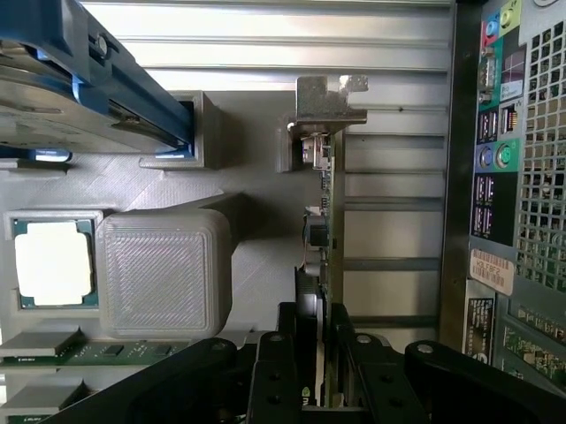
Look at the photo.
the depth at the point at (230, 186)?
8.4 in
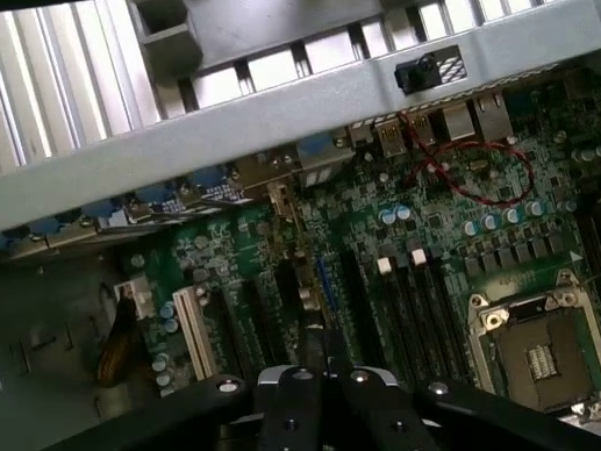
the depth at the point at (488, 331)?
11.0 in
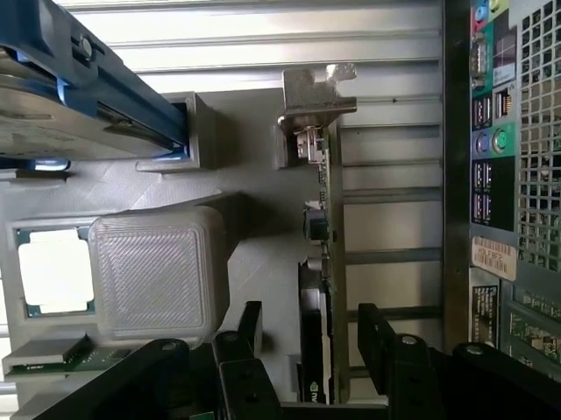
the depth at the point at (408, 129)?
8.6 in
